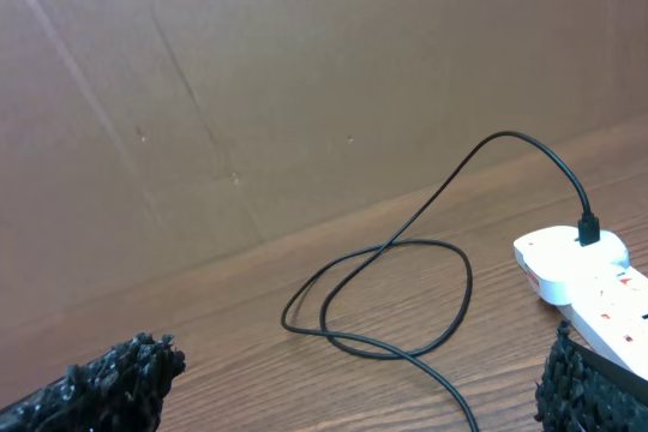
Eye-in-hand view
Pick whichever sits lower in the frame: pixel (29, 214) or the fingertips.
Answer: The fingertips.
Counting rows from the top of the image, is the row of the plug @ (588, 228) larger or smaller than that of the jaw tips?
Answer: Smaller.
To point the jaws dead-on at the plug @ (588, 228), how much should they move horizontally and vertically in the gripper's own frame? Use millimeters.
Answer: Right: 170 millimeters; down: 59 millimeters.
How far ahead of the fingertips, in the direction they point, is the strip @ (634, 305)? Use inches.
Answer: 5.9 inches.
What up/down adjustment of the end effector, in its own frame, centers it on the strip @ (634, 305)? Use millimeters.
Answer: Down: 100 millimeters.
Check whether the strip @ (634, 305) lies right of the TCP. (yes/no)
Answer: Yes.
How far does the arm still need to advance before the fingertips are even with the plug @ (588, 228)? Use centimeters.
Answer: 18.9 centimeters.
